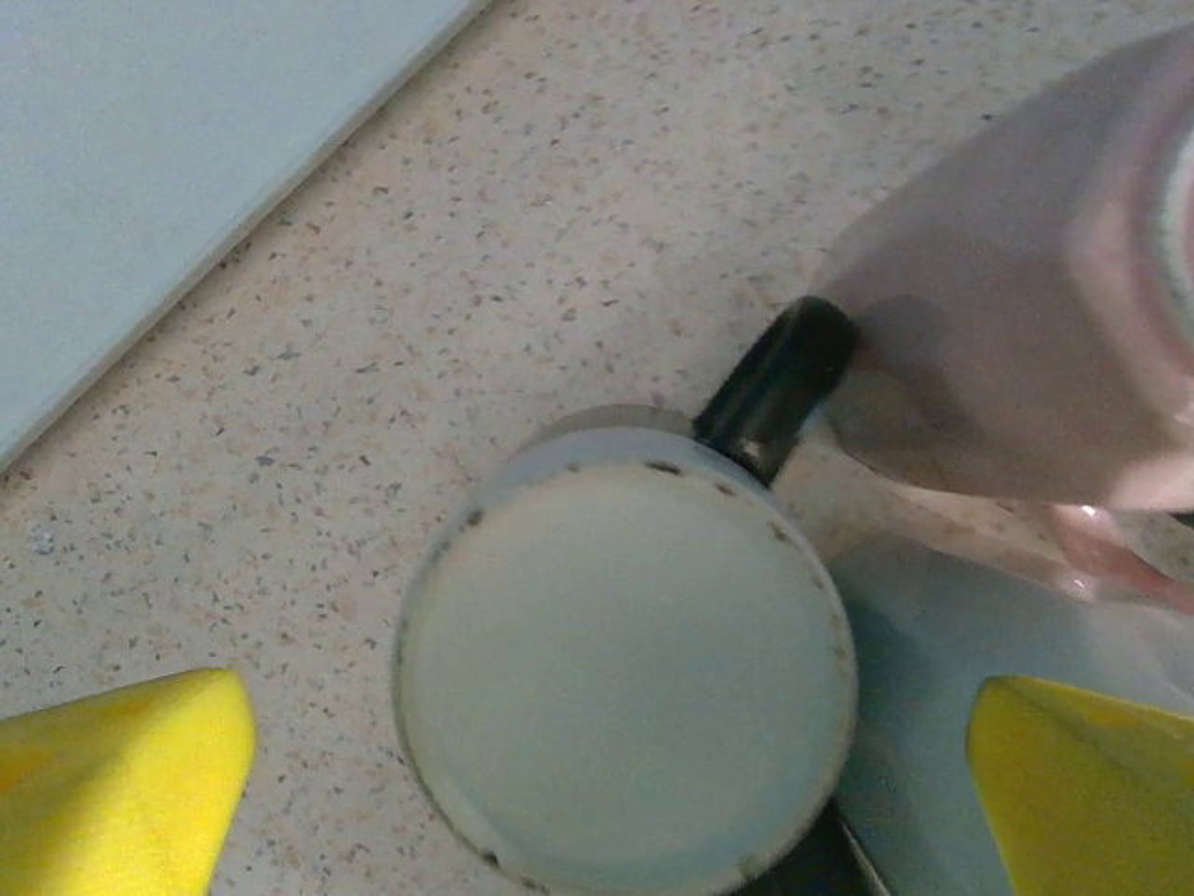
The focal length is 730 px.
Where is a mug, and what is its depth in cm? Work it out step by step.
Location: (624, 658)
Edge pixels: (405, 597), (838, 597)
Span in pixels = 838 - 405 = 433 px
True span ≈ 6.2 cm
Distance = focal length × true span / span in pixels = 730 × 6.2 / 433 = 10.5 cm
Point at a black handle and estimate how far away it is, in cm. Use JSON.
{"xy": [752, 420], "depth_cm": 14.0}
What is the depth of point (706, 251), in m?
0.203
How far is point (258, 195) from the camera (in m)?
0.201
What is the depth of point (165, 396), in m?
0.210
